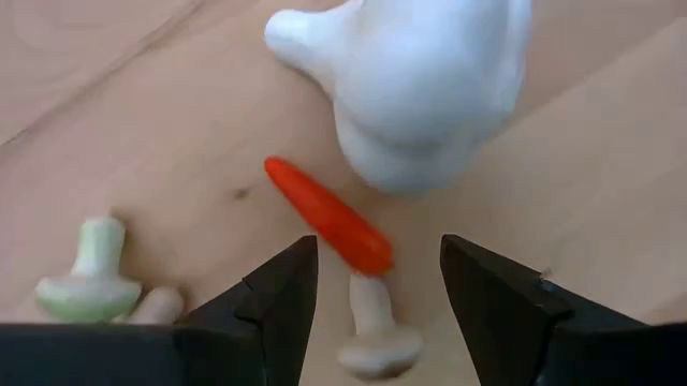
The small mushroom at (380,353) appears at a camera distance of 11.5cm.
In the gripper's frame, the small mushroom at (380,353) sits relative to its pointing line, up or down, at 3.3cm down.
